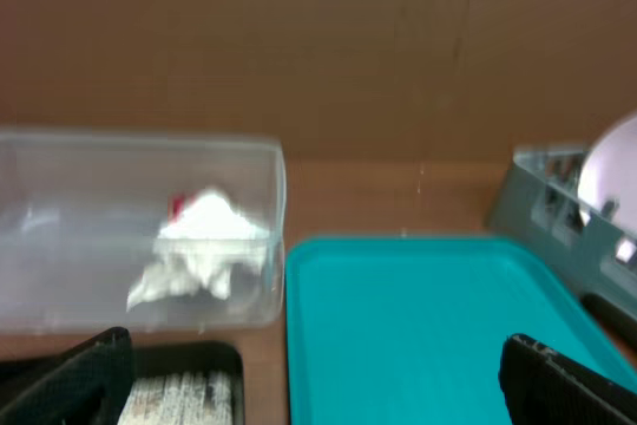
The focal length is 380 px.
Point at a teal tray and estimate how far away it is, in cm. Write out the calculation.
Pixel: (408, 307)
Endpoints: (287, 331), (601, 331)
Size in the image = 601 − 287 = 314 px
Physical size ≈ 30.4 cm
Distance from the camera = focal length × physical size / size in the image = 380 × 30.4 / 314 = 36.8 cm
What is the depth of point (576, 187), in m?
0.473
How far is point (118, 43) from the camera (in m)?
0.515
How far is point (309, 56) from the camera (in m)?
0.560
